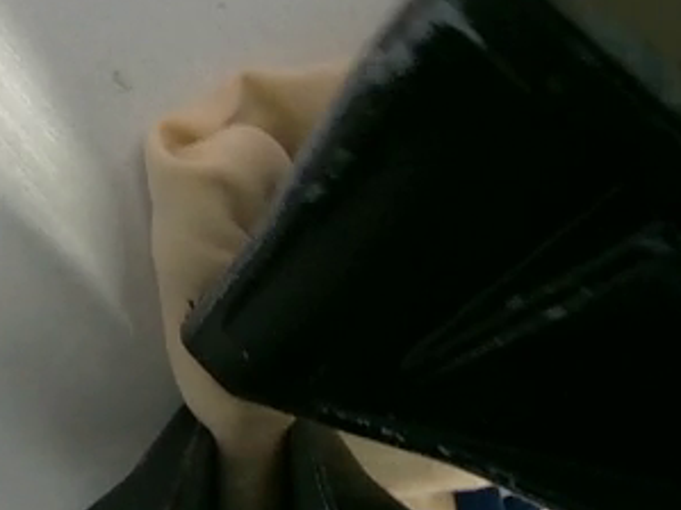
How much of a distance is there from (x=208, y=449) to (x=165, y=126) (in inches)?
1.75

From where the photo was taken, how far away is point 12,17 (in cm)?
11.6

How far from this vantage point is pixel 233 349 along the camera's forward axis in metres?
0.104

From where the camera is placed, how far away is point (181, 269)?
0.118m

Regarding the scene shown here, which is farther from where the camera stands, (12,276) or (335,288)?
(12,276)

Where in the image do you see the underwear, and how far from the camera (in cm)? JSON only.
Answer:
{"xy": [206, 192], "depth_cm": 11.6}

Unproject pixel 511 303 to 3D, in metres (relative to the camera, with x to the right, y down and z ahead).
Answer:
(0.014, 0.004, 0.077)

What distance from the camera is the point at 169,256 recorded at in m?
0.119

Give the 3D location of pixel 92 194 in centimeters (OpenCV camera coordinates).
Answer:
(-3.7, -0.9, 13.2)

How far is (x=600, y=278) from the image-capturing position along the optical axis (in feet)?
0.225

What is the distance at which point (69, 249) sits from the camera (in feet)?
0.439

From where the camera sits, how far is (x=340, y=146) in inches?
3.03

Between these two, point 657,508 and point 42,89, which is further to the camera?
point 42,89

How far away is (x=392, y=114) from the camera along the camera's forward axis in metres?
0.069

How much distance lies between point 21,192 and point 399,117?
7.7 cm

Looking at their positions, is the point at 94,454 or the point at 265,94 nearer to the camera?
the point at 265,94

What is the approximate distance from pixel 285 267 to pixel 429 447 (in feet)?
0.079

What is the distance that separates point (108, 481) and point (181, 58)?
0.076 metres
